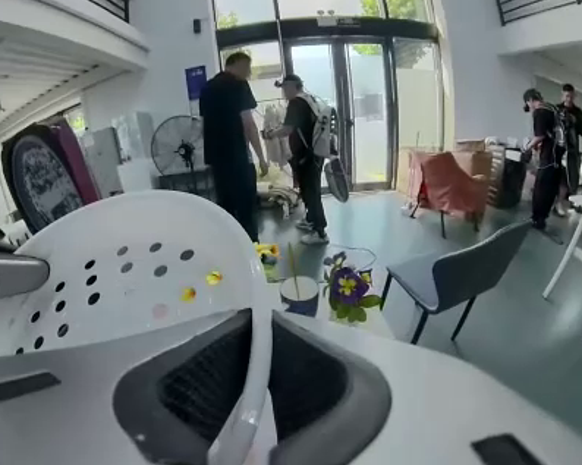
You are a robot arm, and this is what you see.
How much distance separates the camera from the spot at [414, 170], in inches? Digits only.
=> 99.3
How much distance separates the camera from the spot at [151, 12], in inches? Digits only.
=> 72.0
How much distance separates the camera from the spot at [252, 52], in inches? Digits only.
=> 98.5
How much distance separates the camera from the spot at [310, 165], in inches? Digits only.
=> 73.7
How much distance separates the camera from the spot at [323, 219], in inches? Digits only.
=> 83.4
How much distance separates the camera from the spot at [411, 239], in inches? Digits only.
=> 83.5
